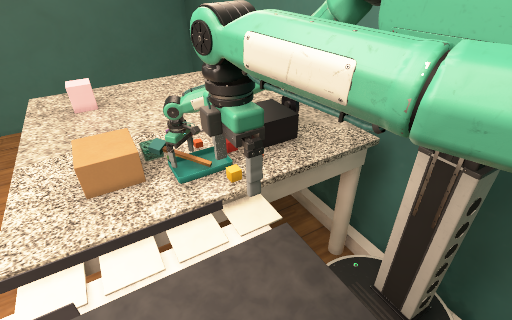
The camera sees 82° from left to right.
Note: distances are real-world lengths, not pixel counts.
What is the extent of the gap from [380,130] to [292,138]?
3.537 feet

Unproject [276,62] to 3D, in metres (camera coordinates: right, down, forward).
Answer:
(0.020, -0.095, 0.285)

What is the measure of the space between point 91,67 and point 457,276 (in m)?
3.659

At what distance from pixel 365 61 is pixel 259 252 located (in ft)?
1.232

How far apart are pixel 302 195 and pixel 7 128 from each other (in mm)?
3181

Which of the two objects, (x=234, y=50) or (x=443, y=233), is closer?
(x=234, y=50)

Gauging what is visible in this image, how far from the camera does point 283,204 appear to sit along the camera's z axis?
6.995 ft

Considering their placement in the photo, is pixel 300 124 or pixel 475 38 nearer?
pixel 475 38

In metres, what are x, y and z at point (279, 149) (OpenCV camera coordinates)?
(0.102, -0.046, 1.269)

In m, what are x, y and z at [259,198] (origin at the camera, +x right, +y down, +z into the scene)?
(0.013, 0.142, 1.077)

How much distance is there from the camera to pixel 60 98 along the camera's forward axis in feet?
6.005

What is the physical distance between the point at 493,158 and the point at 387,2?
0.556 meters

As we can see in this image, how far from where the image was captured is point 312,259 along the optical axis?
49.5 cm

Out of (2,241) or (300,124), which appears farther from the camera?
(300,124)

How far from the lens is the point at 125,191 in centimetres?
104.0

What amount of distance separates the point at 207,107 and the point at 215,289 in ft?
0.906

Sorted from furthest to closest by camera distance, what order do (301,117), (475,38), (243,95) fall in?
(301,117) > (475,38) > (243,95)

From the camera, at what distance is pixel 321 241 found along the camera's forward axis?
1.836 m

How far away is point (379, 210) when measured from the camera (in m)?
1.635

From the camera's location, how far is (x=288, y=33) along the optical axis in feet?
0.904

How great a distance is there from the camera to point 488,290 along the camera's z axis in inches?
48.18

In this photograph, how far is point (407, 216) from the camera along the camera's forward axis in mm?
999

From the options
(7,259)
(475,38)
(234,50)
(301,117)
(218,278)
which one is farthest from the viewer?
(301,117)
